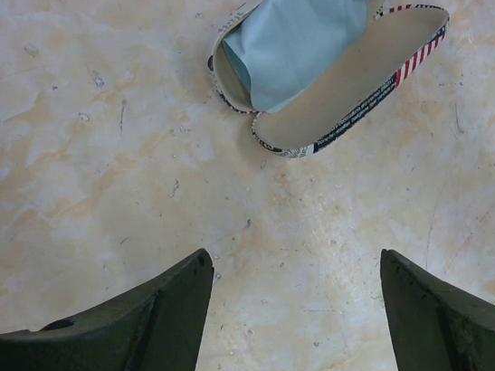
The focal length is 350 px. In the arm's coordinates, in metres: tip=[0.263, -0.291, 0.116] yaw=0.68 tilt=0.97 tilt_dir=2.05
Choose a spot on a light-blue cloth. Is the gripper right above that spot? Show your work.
Light-blue cloth: pixel (292, 37)
Going straight down, the gripper lands at: (257, 252)
Offset right in the picture ≈ 0.013 m
Offset up in the picture ≈ 0.132 m
Picture right, in the arm's axes = (cos(yaw), sin(yaw)) = (cos(0.68), sin(0.68)) = (0.778, 0.629)
Picture up, in the arm's axes = (-sin(yaw), cos(yaw)) = (-0.629, 0.778)
Move = offset right × picture right + offset up × picture up = 0.013 × (0.778, 0.629) + 0.132 × (-0.629, 0.778) = (-0.073, 0.111) m
Goal = tip + move = (0.263, -0.291) + (-0.073, 0.111) = (0.190, -0.180) m
Length of the move = √((-0.073)² + 0.111²) = 0.133 m
Lined up (within 0.02 m)? 0.133 ≥ 0.02, so no
